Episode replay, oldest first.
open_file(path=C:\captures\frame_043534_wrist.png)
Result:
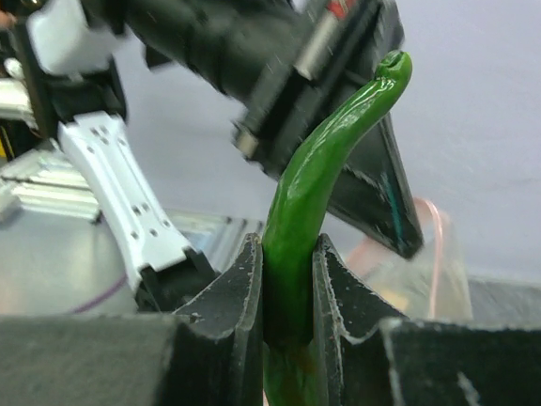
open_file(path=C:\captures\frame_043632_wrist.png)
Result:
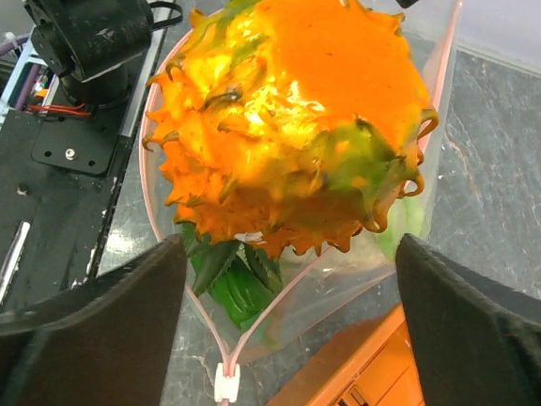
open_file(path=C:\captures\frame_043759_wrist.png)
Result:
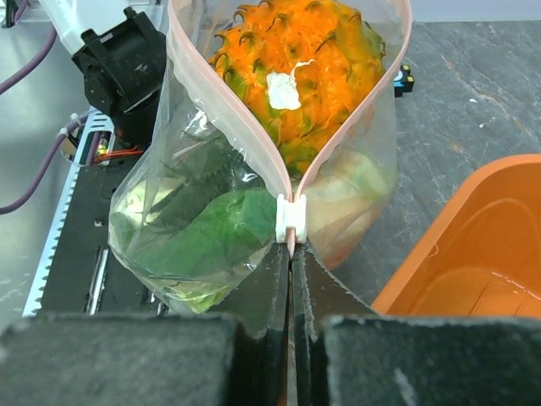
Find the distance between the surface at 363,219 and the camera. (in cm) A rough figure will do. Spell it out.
twenty-one centimetres
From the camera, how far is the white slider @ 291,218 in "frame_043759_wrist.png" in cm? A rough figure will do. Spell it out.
thirteen centimetres
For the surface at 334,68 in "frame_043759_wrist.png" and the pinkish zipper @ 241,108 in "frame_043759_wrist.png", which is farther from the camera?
the surface at 334,68 in "frame_043759_wrist.png"
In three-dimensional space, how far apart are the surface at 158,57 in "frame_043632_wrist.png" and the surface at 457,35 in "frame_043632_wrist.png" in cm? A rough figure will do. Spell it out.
fifty-two centimetres
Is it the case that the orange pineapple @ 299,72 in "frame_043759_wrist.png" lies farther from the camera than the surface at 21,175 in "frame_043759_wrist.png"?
no
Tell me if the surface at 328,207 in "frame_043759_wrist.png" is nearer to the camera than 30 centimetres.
yes
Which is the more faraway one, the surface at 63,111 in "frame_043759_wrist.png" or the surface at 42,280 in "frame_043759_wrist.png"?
the surface at 63,111 in "frame_043759_wrist.png"
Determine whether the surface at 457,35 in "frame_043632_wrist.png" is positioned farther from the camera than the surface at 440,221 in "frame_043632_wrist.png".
yes
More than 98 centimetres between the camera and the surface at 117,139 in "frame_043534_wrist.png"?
no
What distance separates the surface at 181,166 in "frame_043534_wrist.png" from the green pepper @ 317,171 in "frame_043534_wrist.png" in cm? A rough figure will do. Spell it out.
sixty-three centimetres
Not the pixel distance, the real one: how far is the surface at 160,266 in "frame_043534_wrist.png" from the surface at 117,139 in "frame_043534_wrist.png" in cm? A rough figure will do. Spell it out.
fifteen centimetres
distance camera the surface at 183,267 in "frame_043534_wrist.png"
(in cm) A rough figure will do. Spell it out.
forty-one centimetres
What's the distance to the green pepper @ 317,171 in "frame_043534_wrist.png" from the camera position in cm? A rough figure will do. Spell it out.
twelve centimetres
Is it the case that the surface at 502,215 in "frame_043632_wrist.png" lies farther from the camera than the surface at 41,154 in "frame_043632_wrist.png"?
yes
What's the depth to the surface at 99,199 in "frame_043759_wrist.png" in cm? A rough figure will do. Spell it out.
forty-five centimetres
